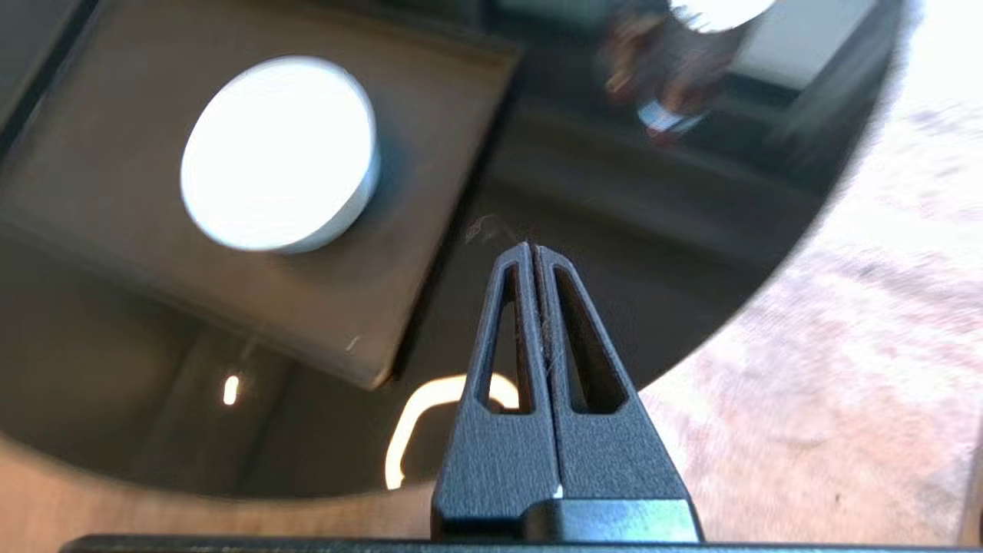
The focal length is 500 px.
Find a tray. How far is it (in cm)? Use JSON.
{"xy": [431, 153], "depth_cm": 35.0}
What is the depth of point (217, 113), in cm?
33.1
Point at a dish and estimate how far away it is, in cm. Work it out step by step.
Pixel: (280, 153)
Endpoints: (183, 154), (379, 154)
Span in the image = 379 - 183 = 196 px
True span: about 12.9 cm
Distance = focal length * true span / span in the image = 500 * 12.9 / 196 = 32.9 cm
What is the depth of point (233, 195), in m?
0.327
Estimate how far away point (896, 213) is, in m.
0.732
